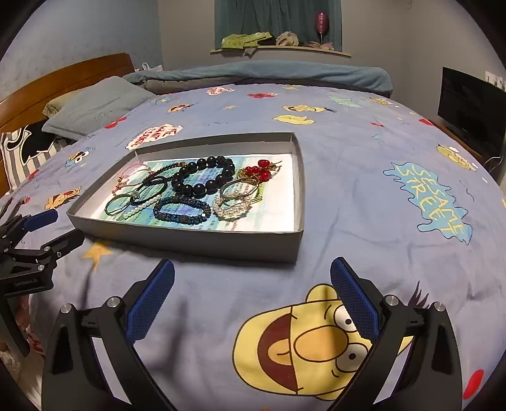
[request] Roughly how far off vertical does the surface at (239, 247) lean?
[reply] 0°.
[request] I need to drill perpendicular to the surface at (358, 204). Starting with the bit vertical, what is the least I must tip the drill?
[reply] 0°.
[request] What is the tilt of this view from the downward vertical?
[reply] 49°.
